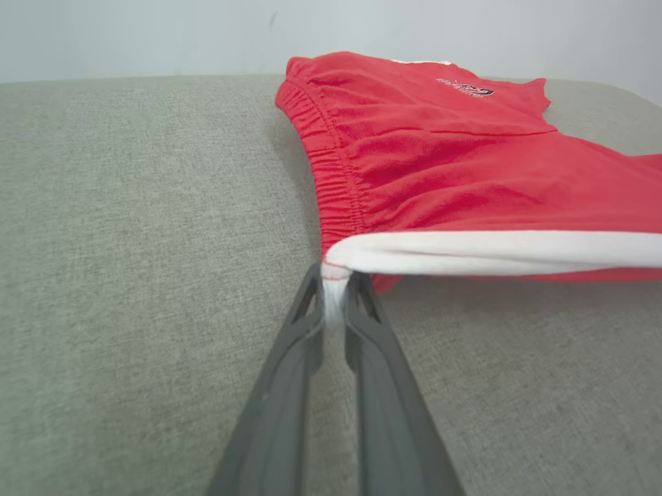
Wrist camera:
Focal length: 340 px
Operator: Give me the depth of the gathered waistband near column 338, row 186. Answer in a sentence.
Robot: In this image, the depth of the gathered waistband near column 338, row 186 is roughly 5.6 inches.
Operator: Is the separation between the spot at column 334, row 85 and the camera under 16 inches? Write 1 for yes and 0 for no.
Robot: 1
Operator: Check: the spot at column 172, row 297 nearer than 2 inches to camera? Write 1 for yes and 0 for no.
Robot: 0
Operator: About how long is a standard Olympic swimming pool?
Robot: It is 50 metres long.
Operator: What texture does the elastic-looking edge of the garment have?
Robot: Gathered, with small ridges
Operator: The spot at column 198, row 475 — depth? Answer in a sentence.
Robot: In this image, the depth of the spot at column 198, row 475 is roughly 3.5 inches.
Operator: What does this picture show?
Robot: It shows a gripper pinching the white edge of a red garment on a grey surface.
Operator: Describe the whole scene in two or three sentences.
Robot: A red garment with white trim lies on a grey fabric-like surface, with a pale wall behind it. Dark gripper fingers reach in from the bottom of the photo and hold the end of a white edge of the garment.
